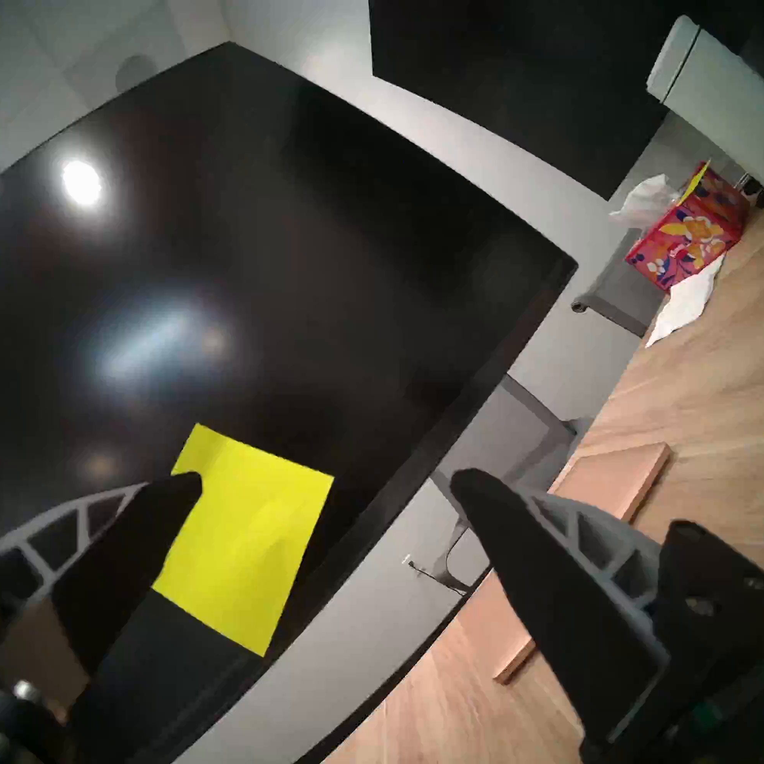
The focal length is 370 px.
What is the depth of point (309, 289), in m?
0.213
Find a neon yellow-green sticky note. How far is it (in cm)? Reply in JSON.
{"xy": [233, 558], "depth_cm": 15.3}
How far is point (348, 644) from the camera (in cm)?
202.6
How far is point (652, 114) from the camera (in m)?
0.712
